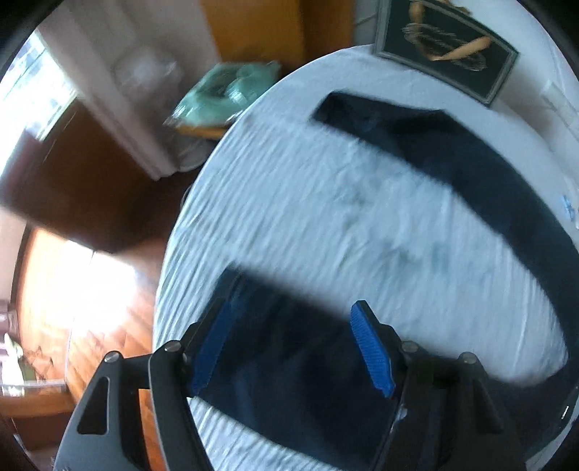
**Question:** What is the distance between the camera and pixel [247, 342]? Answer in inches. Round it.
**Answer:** Close to 7 inches.

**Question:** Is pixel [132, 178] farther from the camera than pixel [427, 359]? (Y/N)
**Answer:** Y

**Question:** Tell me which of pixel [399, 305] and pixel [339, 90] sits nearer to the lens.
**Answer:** That would be pixel [399, 305].

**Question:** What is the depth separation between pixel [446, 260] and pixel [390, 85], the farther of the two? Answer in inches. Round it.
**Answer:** The gap is 3 inches.

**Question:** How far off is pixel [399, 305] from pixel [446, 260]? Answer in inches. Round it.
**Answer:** About 3 inches, straight-line.

